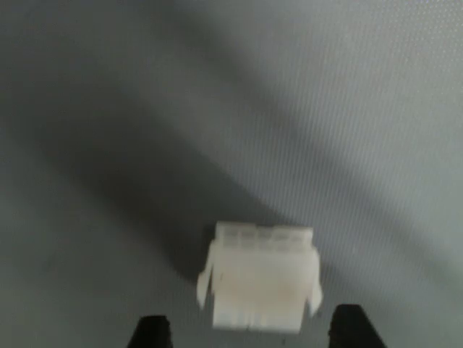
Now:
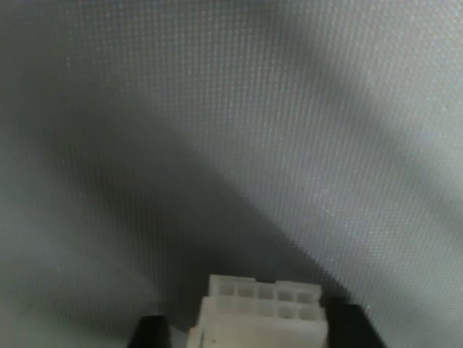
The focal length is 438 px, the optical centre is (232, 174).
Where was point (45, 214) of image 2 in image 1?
[69, 178]
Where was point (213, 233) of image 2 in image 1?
[214, 192]
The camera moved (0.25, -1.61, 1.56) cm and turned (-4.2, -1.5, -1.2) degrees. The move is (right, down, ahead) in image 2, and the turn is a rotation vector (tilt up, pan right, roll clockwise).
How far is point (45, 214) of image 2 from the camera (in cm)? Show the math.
Match in image 1: (69, 178)
Lens distortion: small
Corrected for the turn = (69, 178) rotated by (4.2, 1.5, 1.2) degrees = (82, 143)
Disparity in y = 143 - 214 = -71 px
Pixels from centre = 143 - 174 = -31 px
Depth = (focal length × move down - pixels from centre × move ahead) / disparity = (438 × (-1.61) - (-31) × 1.56) / (-71) = (-705.18 - (-48.36)) / (-71) = -656.82 / (-71) = 9.3 cm
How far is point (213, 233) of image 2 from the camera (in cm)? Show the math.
Match in image 1: (214, 192)
Lens distortion: small
Corrected for the turn = (214, 192) rotated by (4.2, 1.5, 1.2) degrees = (225, 160)
Disparity in y = 160 - 233 = -73 px
Pixels from centre = 160 - 174 = -14 px
Depth = (focal length × move down - pixels from centre × move ahead) / disparity = (438 × (-1.61) - (-14) × 1.56) / (-73) = (-705.18 - (-21.84)) / (-73) = -683.34 / (-73) = 9.4 cm
